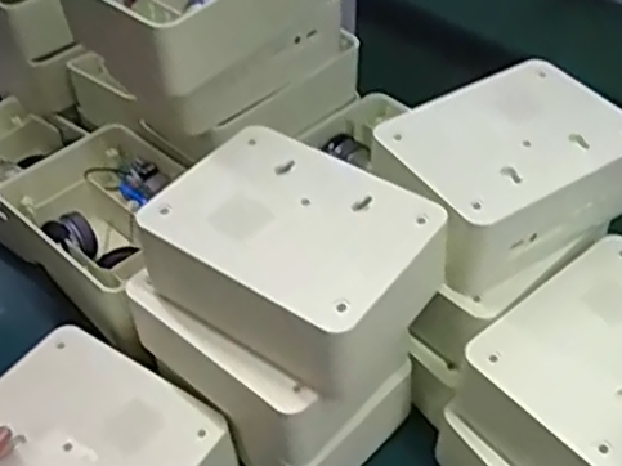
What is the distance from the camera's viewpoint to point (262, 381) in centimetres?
38.9

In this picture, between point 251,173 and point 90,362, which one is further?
point 90,362

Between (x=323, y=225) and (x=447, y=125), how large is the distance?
110 mm

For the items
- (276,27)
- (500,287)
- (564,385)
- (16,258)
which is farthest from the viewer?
(16,258)

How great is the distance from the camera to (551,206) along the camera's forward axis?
0.415m

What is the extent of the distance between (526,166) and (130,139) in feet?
0.974

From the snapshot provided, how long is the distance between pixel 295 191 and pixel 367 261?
0.065 meters

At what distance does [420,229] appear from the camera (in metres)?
0.391

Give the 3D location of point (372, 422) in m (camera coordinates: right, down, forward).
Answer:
(0.037, 0.114, 0.459)

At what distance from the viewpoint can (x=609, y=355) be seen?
0.399 metres

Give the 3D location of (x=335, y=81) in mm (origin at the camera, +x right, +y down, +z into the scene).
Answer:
(18, -112, 566)

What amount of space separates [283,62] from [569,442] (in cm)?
29.6

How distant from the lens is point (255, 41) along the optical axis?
47.0 centimetres

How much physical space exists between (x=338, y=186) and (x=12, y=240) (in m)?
0.301

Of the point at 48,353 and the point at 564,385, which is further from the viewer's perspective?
the point at 48,353

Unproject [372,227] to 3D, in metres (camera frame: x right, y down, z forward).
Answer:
(0.032, -0.003, 0.394)

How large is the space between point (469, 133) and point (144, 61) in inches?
8.99

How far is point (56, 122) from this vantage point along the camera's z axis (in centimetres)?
66.5

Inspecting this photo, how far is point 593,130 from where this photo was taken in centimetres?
44.2

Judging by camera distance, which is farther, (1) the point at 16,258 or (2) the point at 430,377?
(1) the point at 16,258

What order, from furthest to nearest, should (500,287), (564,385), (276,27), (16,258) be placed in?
(16,258), (276,27), (500,287), (564,385)

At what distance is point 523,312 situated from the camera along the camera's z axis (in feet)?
1.389

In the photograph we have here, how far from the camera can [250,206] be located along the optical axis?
1.325ft
